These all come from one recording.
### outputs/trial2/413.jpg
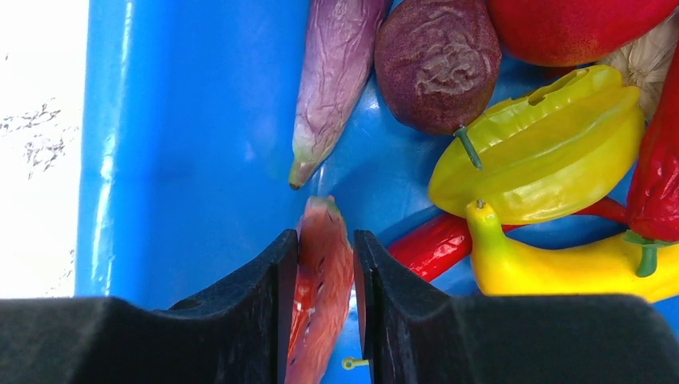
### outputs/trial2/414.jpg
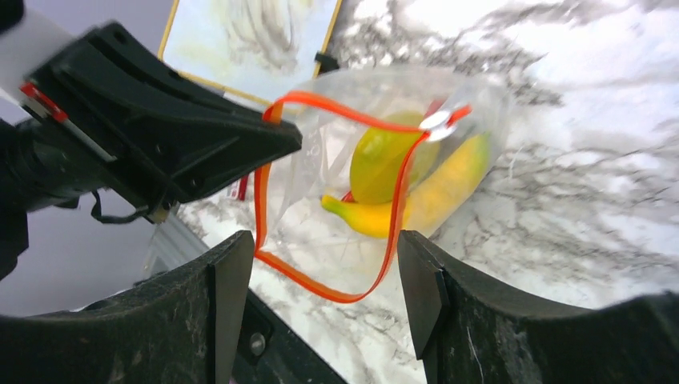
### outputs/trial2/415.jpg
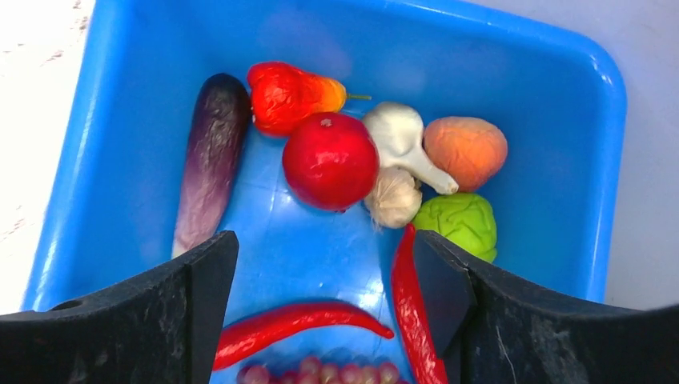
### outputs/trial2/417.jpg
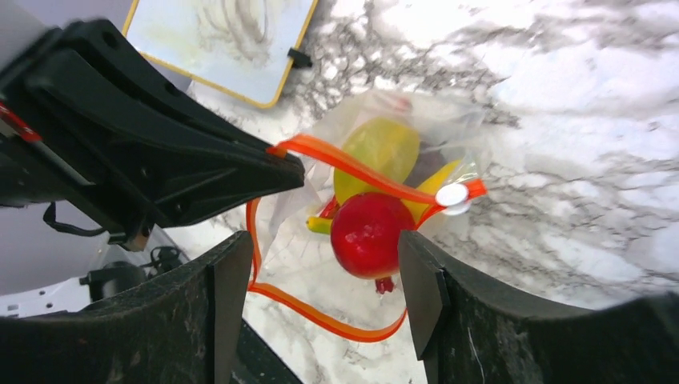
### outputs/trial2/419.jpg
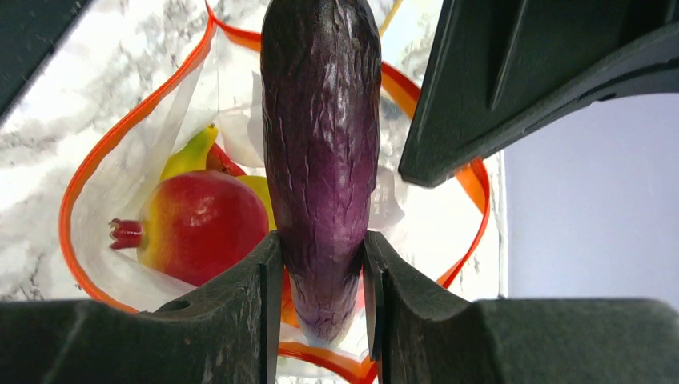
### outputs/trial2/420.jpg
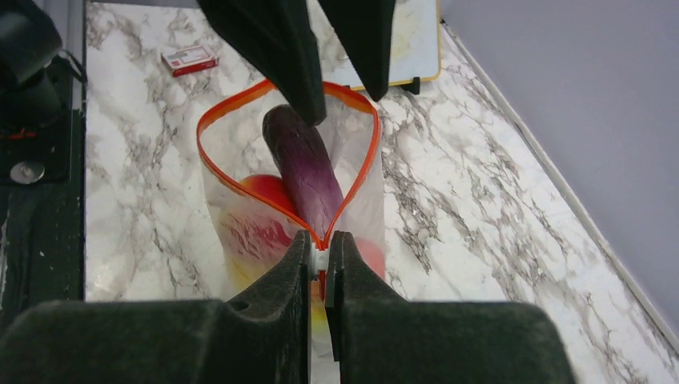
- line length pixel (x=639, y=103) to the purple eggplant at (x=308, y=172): 58.3 cm
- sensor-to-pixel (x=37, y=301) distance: 32.1 cm
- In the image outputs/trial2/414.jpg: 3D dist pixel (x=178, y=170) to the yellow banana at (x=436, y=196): 18.4 cm
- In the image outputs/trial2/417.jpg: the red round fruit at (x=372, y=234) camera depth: 26.5 cm
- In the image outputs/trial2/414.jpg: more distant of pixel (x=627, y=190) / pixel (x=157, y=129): pixel (x=627, y=190)
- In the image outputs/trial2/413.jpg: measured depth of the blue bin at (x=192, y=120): 9.7 cm
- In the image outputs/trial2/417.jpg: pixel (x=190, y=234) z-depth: 56.7 cm
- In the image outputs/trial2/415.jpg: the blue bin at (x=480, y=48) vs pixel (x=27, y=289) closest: pixel (x=27, y=289)
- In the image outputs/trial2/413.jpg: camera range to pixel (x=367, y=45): 15.8 cm
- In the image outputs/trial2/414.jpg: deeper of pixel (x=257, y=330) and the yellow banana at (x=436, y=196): pixel (x=257, y=330)
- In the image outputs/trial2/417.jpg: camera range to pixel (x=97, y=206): 16.7 cm
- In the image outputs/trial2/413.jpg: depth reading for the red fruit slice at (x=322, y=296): 16.0 cm
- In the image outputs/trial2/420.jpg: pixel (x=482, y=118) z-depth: 66.3 cm
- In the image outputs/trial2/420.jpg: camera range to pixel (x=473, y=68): 76.6 cm
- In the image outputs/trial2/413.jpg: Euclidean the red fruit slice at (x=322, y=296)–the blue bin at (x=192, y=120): 9.8 cm
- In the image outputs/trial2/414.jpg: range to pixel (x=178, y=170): 20.4 cm
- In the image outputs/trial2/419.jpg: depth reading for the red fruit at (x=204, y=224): 17.8 cm
